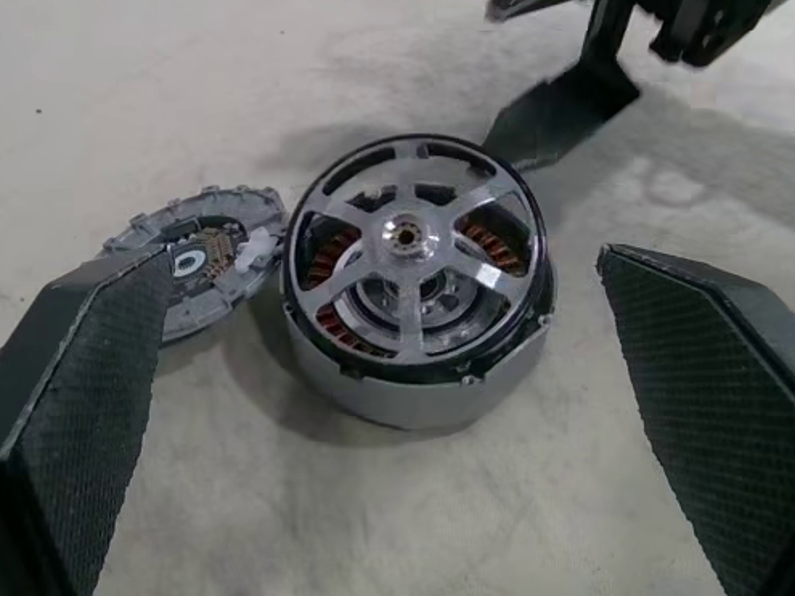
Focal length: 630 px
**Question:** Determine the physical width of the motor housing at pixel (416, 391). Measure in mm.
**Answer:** ~76 millimeters

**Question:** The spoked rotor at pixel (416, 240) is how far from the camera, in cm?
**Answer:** ~18.3 centimeters

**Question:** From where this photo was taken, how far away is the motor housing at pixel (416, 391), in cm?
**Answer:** ~15.6 centimeters

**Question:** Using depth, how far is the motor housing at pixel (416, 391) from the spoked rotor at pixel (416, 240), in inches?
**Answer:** ~1.8 inches

